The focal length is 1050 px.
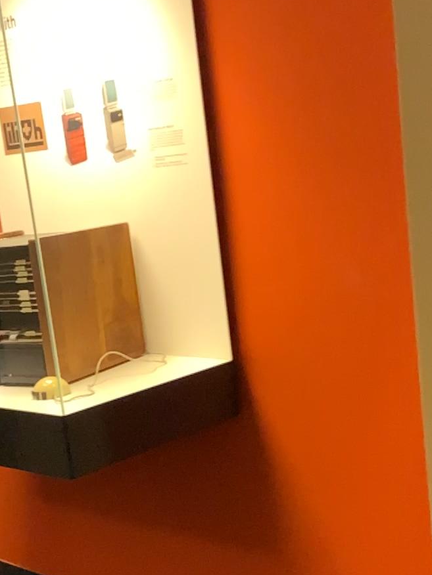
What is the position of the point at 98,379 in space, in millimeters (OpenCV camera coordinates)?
(-290, 227, 2566)

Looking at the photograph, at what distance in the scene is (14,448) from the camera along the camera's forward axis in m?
2.44

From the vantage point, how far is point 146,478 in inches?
120

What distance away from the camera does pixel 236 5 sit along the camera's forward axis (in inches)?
100

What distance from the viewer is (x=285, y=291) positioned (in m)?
2.60

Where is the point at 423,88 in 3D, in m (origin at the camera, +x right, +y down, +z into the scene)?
(0.41, -0.39, 2.11)

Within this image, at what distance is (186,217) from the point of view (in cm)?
273

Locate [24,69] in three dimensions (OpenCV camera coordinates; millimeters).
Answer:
(-551, -624, 3079)

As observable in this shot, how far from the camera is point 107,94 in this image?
2.88 m

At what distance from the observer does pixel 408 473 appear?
7.98ft

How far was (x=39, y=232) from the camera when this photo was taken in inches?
110

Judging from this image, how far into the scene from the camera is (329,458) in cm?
258
